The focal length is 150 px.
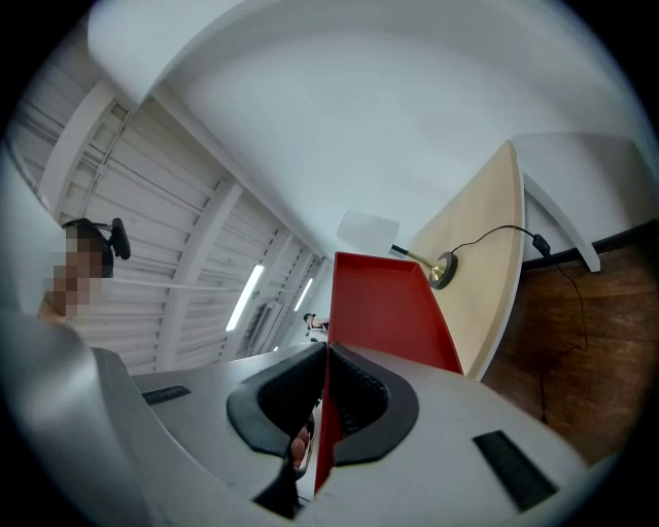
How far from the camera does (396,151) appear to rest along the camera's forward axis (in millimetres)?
585

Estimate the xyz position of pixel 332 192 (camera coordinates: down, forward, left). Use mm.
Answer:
(-618, 1261, -33)

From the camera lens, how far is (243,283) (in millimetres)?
3244

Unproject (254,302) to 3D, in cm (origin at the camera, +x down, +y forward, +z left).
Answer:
(88.2, 344.8, 174.4)

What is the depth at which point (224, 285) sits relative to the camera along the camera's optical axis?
2.715 metres

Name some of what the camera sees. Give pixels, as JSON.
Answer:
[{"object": "thin red tray", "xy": [385, 304]}]

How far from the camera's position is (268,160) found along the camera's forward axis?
1.160 metres

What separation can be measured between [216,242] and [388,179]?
99.58 inches

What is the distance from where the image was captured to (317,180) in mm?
1178

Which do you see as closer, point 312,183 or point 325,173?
point 325,173

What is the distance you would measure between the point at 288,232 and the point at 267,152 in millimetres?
2498

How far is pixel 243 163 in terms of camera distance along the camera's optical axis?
1.391 meters

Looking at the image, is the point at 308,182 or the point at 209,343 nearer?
the point at 308,182

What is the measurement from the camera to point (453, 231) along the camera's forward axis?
54.0 centimetres

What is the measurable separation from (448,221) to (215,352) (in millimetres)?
4866

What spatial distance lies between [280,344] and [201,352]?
2.885m

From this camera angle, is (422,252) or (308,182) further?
(308,182)

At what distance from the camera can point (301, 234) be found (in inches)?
141.82
